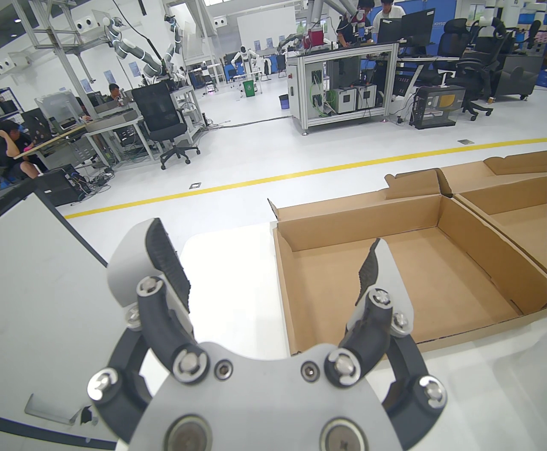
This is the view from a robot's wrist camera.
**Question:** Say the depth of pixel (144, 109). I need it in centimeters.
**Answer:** It's roughly 261.2 cm from the lens.

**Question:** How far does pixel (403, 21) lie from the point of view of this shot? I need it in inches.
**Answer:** I'd estimate 87.9 in.

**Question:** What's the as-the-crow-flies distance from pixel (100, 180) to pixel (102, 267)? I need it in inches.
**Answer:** I get 128.5 in.

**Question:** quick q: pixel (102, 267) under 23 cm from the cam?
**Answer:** no

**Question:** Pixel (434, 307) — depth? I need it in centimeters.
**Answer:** Approximately 27.3 cm.

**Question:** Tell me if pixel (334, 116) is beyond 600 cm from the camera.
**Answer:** no

